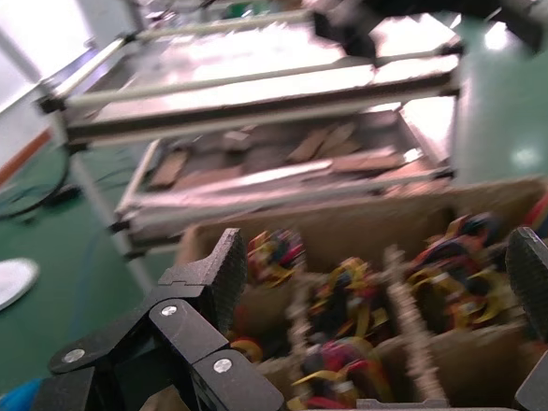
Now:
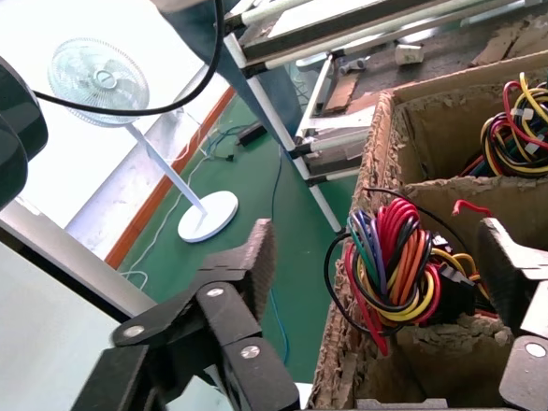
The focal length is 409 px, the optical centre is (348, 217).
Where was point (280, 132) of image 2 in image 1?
[98, 207]
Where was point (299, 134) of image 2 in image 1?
[120, 209]
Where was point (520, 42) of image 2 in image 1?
[326, 145]
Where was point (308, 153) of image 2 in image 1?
[127, 229]
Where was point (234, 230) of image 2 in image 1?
[28, 305]
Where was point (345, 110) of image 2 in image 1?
[171, 187]
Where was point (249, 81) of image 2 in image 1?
[70, 158]
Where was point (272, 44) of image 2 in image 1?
[98, 128]
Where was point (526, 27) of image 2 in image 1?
[331, 133]
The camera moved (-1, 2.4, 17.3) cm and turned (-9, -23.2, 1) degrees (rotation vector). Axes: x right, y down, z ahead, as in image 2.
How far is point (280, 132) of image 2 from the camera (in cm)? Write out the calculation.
In image 1: (98, 207)
Lens distortion: small
With the camera's turn undone = (98, 207) rotated by (9, 23.2, -1) degrees = (286, 150)
Shift in y = 150 - 132 = 18 px
Pixels from centre = 150 - 217 = -67 px
Depth = (focal length * move down - pixels from centre * move ahead) / shift = (409 * 2.4 - (-67) * 17.3) / 18 = (981.6 - (-1159.1)) / 18 = 2140.7 / 18 = 118.9 cm
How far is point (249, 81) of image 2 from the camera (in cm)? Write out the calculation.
In image 1: (70, 158)
Lens distortion: small
With the camera's turn undone = (70, 158) rotated by (9, 23.2, -1) degrees = (263, 108)
Shift in y = 108 - 81 = 27 px
Pixels from centre = 108 - 217 = -109 px
Depth = (focal length * move down - pixels from centre * move ahead) / shift = (409 * 2.4 - (-109) * 17.3) / 27 = (981.6 - (-1885.7)) / 27 = 2867.3 / 27 = 106.2 cm
